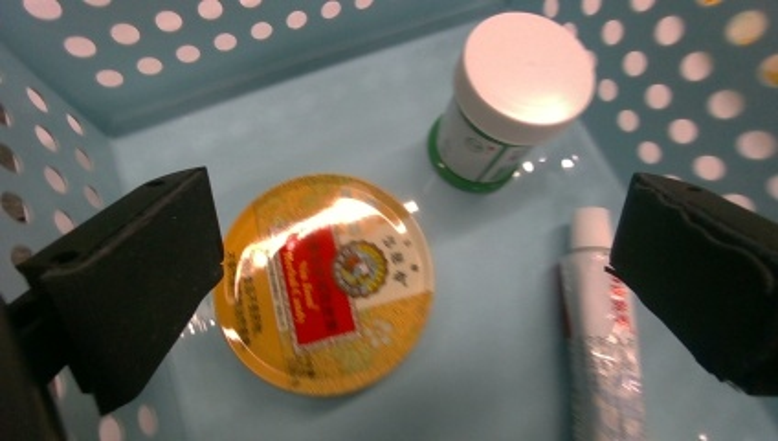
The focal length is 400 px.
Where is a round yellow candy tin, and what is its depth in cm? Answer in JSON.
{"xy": [322, 294], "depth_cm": 12.4}
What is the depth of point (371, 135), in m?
0.169
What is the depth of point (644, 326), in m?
0.152
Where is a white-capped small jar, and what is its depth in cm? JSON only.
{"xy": [525, 68], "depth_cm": 11.6}
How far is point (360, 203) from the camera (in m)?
0.133
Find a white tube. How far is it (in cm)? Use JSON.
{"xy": [608, 412], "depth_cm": 12.2}
